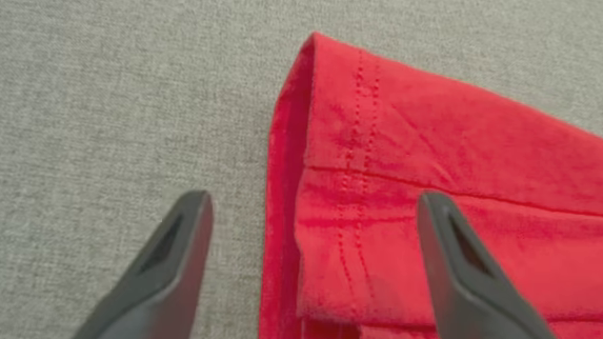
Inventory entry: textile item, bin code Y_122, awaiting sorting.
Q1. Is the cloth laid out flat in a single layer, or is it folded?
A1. It is folded.

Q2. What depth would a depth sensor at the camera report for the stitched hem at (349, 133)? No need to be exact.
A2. about 126 mm

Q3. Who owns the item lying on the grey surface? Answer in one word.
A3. Unknown

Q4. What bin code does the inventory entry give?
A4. Y_122

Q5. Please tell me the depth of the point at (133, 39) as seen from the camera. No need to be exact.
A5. about 168 mm

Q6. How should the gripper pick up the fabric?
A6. Pinch a folded edge gently between the fingers and lift slowly so the layers stay together.

